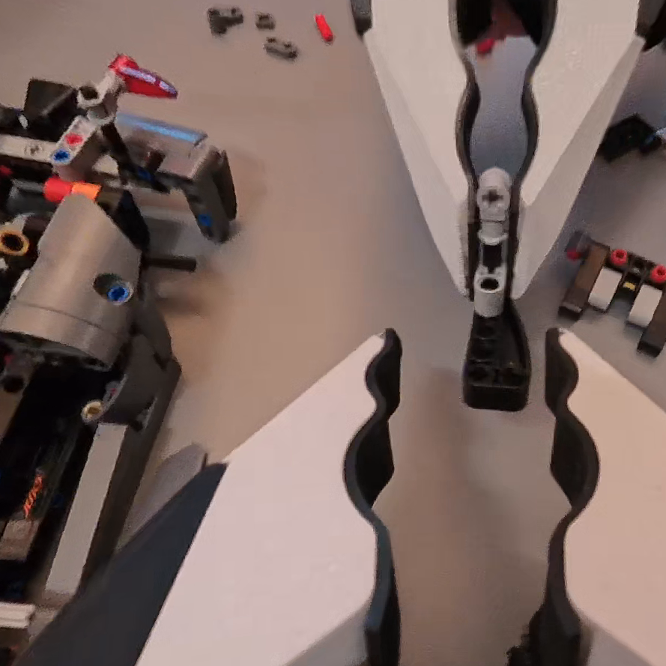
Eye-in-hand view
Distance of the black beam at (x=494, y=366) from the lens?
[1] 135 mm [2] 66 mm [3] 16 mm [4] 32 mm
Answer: [1]
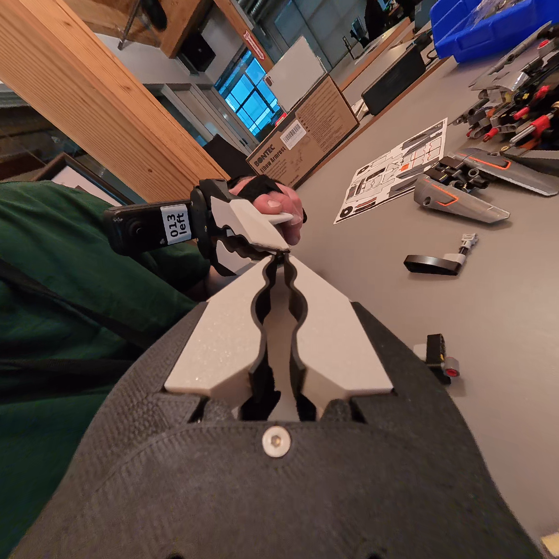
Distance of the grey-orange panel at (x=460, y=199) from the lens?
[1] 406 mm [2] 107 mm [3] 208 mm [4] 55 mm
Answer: [3]
